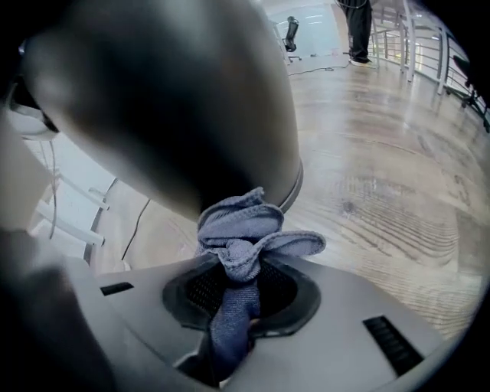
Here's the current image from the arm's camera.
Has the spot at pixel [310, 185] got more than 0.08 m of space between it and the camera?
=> yes
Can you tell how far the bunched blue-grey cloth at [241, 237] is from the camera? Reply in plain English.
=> The bunched blue-grey cloth at [241, 237] appears at a camera distance of 0.097 m.
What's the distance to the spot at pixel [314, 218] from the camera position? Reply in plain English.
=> The spot at pixel [314, 218] is at a depth of 0.122 m.
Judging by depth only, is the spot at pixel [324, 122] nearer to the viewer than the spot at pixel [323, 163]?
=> no
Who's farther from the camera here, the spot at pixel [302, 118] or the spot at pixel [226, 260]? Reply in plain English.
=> Ranking the spot at pixel [302, 118] and the spot at pixel [226, 260] by depth, the farther comes out as the spot at pixel [302, 118].
